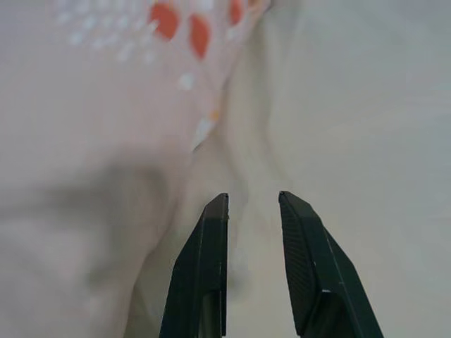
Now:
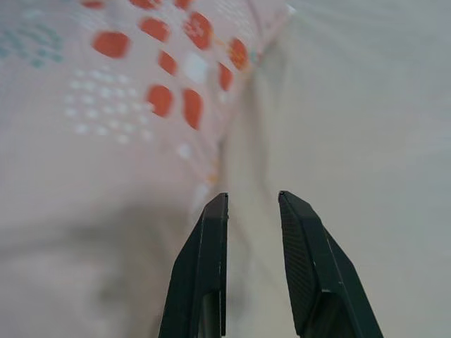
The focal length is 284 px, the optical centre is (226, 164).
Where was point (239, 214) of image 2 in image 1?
[238, 159]
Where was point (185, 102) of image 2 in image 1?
[192, 28]
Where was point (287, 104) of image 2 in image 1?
[296, 53]
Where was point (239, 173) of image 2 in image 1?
[240, 119]
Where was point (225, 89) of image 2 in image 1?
[235, 22]
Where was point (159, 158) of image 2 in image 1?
[161, 84]
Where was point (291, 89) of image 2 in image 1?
[301, 37]
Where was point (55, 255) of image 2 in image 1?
[46, 171]
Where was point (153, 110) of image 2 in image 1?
[156, 30]
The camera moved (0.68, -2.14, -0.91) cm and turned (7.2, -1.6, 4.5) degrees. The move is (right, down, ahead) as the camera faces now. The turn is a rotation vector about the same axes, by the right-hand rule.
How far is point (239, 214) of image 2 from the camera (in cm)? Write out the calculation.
In image 1: (238, 159)
Lens distortion: small
Corrected for the turn = (238, 159) rotated by (-7.2, 1.6, -4.5) degrees = (247, 194)
Shift in y = 194 - 214 = -20 px
Pixels from centre = 194 - 164 = 30 px
Depth = (focal length * move down - pixels from centre * move ahead) / shift = (284 * (-2.14) - 30 * (-0.91)) / (-20) = (-607.76 - (-27.3)) / (-20) = -580.46 / (-20) = 29.0 cm
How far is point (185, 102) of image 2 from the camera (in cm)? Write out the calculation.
In image 1: (192, 28)
Lens distortion: small
Corrected for the turn = (192, 28) rotated by (-7.2, 1.6, -4.5) degrees = (193, 72)
Shift in y = 72 - 102 = -30 px
Pixels from centre = 72 - 164 = -92 px
Depth = (focal length * move down - pixels from centre * move ahead) / shift = (284 * (-2.14) - (-92) * (-0.91)) / (-30) = (-607.76 - 83.72) / (-30) = -691.48 / (-30) = 23.0 cm
